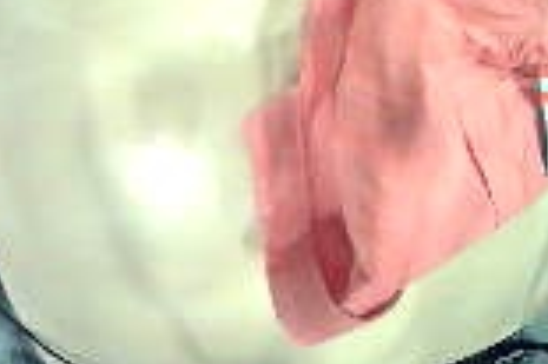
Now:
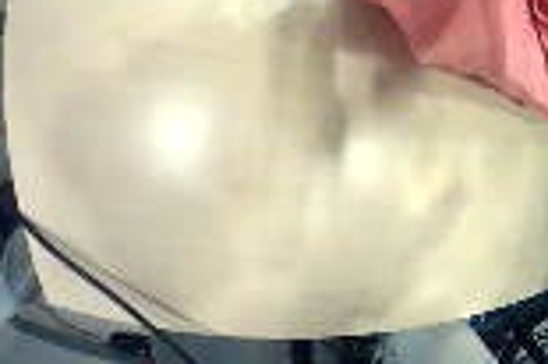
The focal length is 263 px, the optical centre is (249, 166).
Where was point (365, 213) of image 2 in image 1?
[246, 345]
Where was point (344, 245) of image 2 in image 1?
[237, 361]
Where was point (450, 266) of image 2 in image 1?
out of view
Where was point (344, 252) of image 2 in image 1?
out of view
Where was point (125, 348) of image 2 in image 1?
out of view
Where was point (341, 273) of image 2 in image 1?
out of view
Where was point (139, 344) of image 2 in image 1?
out of view
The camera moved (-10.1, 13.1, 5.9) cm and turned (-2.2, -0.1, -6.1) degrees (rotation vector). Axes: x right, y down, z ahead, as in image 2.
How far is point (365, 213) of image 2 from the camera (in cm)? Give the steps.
Same point in image 1: (246, 345)
Lens distortion: too large to triangulate
Depth ≈ 17.3 cm
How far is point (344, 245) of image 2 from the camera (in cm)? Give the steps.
Same point in image 1: (237, 361)
Lens distortion: too large to triangulate
Depth ≈ 18.1 cm
